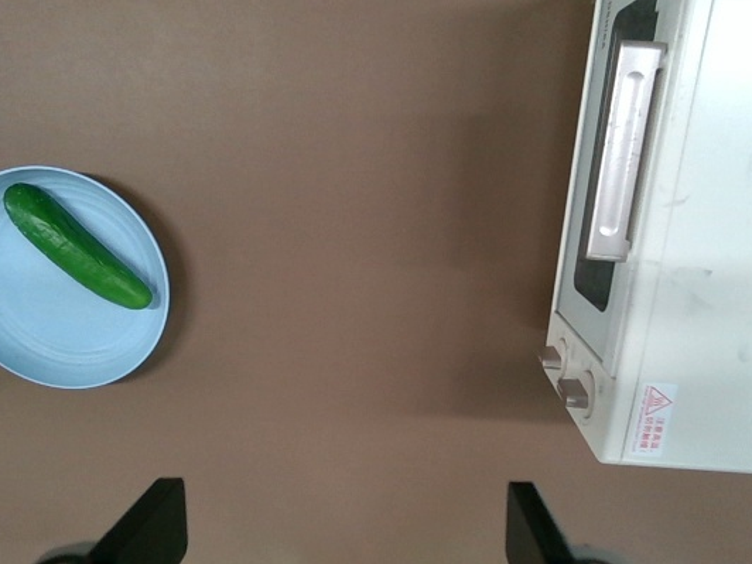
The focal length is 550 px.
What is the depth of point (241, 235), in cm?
54.4
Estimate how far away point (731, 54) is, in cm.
30.4
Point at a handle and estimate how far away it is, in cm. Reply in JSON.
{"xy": [641, 57], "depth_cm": 32.2}
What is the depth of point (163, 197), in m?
0.534
